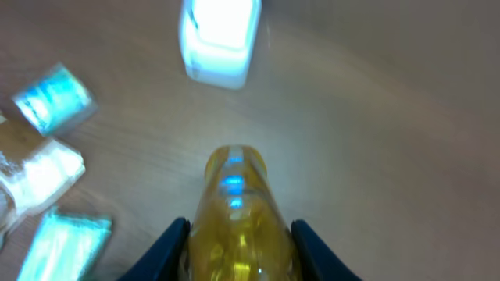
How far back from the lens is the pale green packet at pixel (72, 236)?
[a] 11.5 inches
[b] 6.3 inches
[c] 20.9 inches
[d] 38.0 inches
[a]
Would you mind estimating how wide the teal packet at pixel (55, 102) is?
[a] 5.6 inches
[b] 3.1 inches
[b]
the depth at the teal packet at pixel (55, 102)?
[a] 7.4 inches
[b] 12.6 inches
[b]
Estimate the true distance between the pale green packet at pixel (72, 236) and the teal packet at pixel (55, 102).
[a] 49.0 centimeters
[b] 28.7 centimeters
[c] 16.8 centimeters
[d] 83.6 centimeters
[c]
